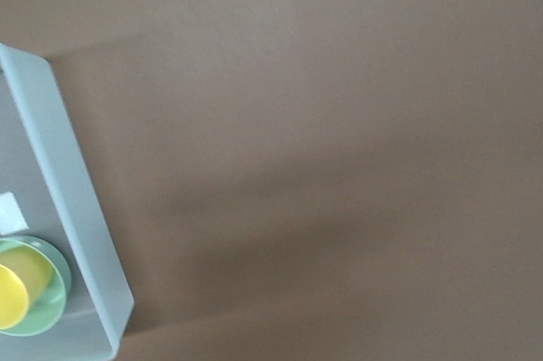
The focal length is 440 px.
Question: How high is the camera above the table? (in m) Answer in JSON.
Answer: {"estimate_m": 0.492}

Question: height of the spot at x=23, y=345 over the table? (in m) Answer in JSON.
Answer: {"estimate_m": 0.039}

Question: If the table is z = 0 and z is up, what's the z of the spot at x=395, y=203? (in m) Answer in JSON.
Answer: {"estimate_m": 0.000}

